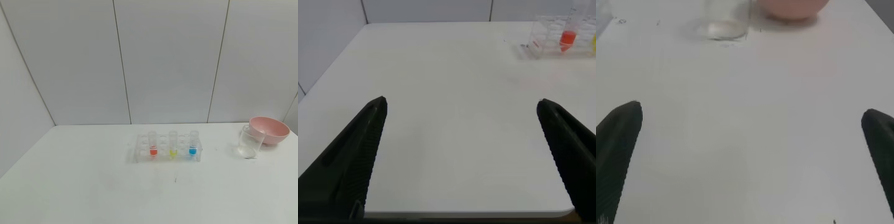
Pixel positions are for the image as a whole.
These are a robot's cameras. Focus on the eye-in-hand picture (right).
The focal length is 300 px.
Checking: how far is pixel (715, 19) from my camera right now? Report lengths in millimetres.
478 millimetres
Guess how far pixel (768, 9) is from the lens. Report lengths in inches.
20.4 inches
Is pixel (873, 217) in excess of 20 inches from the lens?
no
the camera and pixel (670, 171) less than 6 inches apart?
no
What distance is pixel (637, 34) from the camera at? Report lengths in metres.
0.476 metres
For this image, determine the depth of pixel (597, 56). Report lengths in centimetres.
41.7 centimetres
